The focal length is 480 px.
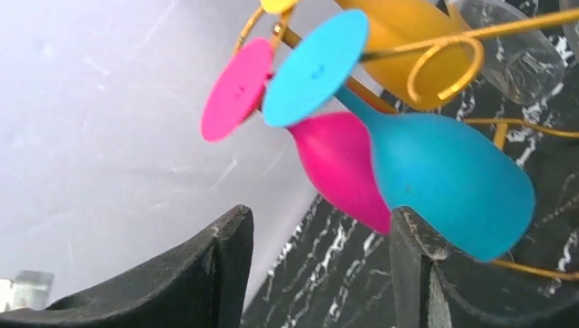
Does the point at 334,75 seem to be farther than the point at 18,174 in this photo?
No

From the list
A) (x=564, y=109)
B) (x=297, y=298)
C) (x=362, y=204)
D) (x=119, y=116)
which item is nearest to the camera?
(x=362, y=204)

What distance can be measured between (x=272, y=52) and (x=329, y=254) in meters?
0.442

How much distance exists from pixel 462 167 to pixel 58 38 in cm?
48.8

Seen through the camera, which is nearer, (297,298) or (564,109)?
(564,109)

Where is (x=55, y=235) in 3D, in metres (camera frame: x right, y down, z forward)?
(-0.300, 0.092, 0.658)

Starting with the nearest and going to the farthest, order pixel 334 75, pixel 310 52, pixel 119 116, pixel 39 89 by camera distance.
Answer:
pixel 334 75, pixel 310 52, pixel 39 89, pixel 119 116

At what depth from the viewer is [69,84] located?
1.940 feet

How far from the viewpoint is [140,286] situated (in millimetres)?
86

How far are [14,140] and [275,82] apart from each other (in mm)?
445

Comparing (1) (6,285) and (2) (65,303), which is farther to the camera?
(1) (6,285)

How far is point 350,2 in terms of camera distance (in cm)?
35.0

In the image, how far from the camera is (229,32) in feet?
2.100

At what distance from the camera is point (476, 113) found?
0.579 meters

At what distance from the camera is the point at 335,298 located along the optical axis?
648mm

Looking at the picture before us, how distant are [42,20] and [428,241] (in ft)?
1.861

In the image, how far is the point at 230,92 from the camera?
1.046ft

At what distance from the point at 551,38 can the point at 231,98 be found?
42.4 cm

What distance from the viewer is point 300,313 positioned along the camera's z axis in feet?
2.272

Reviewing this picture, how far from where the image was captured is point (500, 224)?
283 mm

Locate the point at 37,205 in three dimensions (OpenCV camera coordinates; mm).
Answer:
(-311, 51, 634)

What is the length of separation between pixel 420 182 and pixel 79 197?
0.513 meters

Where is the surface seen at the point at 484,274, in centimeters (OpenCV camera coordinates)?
(3.6, 2.0, 8.5)
